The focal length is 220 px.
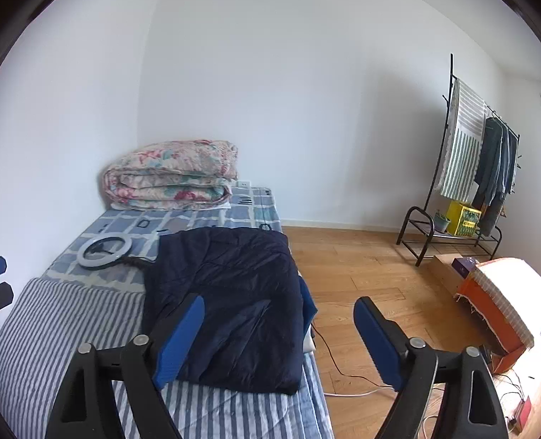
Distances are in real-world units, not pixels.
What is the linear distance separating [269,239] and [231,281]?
163 millimetres

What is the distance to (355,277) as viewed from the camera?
4.043ft

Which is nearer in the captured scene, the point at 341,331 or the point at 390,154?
the point at 341,331

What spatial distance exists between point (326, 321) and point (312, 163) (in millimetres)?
1199

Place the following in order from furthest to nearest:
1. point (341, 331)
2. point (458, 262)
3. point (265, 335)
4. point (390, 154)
1. point (390, 154)
2. point (458, 262)
3. point (341, 331)
4. point (265, 335)

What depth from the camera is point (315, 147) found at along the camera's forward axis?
161.4 centimetres

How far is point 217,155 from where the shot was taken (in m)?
1.043

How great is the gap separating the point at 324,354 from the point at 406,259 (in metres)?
1.157

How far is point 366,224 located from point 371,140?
792 millimetres

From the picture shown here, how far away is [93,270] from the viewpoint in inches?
23.49

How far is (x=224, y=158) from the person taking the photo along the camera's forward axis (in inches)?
42.63

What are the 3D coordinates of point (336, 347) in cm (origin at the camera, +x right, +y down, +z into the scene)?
(27.9, 54.3, 77.8)

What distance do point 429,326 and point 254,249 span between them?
1109 mm

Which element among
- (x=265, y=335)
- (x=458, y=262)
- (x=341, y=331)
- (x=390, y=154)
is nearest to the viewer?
(x=265, y=335)

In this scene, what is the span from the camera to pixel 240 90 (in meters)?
1.373

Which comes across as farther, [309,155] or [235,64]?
[309,155]

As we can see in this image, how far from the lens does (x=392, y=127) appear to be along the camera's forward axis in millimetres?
1551

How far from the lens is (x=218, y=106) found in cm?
141.1

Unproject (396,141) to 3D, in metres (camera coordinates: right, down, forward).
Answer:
(1.100, -0.715, 1.609)

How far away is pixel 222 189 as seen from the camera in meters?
1.151

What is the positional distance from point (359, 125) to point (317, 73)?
540mm

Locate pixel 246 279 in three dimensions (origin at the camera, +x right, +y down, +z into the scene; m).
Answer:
(-0.054, 0.136, 0.477)

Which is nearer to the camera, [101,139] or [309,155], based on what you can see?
[101,139]
